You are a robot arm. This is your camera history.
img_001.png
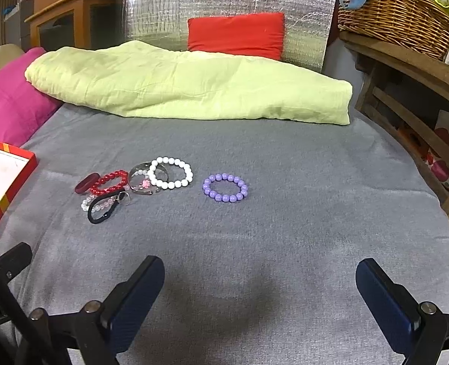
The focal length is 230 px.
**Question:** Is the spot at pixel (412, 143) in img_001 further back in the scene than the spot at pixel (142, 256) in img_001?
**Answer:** Yes.

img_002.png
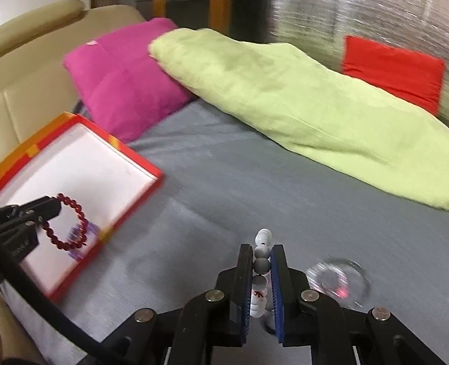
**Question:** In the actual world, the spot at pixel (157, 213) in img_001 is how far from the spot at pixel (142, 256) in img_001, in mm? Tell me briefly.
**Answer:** Somewhere around 63 mm.

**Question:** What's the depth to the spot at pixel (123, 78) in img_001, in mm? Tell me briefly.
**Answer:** Depth: 473 mm.

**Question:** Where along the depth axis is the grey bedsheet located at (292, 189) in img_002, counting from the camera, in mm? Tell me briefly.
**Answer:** Roughly 350 mm from the viewpoint.

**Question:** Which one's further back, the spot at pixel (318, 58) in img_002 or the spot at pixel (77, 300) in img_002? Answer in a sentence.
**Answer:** The spot at pixel (318, 58) in img_002 is the farther one.

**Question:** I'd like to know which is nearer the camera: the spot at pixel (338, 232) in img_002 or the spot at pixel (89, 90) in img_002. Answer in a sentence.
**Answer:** The closer one is the spot at pixel (338, 232) in img_002.

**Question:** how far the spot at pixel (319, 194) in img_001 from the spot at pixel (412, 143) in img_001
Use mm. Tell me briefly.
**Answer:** Roughly 828 mm in a straight line.

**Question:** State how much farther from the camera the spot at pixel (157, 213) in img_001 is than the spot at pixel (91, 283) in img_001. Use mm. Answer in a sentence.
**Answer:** That's about 75 mm.

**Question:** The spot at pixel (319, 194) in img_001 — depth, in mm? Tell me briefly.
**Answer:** Somewhere near 316 mm.

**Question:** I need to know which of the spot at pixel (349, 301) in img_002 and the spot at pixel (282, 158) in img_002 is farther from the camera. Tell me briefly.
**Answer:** Farther: the spot at pixel (282, 158) in img_002

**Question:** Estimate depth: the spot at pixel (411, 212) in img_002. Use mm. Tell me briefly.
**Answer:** 296 mm from the camera.

